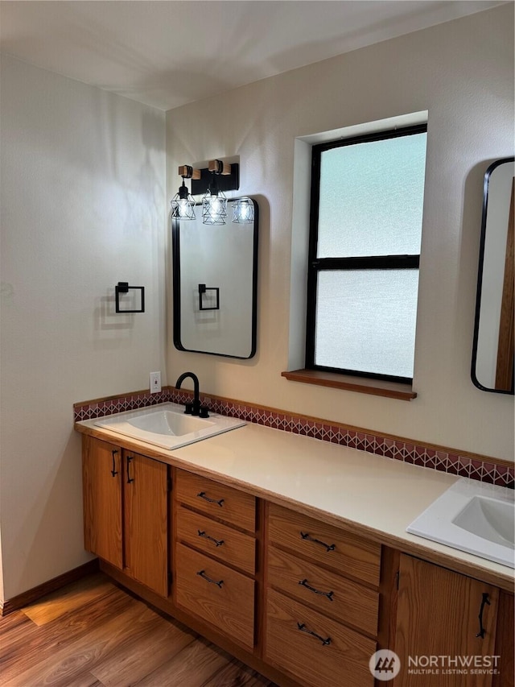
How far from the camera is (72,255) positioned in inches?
95.2

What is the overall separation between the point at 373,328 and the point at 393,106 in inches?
36.3

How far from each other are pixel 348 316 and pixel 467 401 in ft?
2.28

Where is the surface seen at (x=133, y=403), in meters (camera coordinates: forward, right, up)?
(2.76, -0.71, -0.34)

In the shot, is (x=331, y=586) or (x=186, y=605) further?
(x=186, y=605)

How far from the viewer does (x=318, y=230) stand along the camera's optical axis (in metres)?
2.39

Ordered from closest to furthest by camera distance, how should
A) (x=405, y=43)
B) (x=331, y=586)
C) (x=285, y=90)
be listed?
(x=331, y=586), (x=405, y=43), (x=285, y=90)

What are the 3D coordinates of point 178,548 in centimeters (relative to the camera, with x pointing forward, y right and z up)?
(210, -34, -89)

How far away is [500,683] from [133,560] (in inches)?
63.3

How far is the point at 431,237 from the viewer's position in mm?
1884

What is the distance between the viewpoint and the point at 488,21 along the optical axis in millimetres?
1699

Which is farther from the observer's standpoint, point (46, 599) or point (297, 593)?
point (46, 599)

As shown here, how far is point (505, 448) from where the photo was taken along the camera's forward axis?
1.75m

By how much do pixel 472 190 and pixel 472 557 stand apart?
49.1 inches

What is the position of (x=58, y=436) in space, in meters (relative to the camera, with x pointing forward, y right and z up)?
(2.44, -1.00, -0.47)

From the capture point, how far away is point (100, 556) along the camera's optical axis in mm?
2496

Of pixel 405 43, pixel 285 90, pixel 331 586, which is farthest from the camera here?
pixel 285 90

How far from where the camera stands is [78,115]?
2391 millimetres

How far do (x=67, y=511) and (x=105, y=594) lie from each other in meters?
0.46

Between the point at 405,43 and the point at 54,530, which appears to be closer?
the point at 405,43

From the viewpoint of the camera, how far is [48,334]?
7.72ft

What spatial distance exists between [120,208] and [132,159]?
28 cm

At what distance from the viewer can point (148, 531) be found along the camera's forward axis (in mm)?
2215
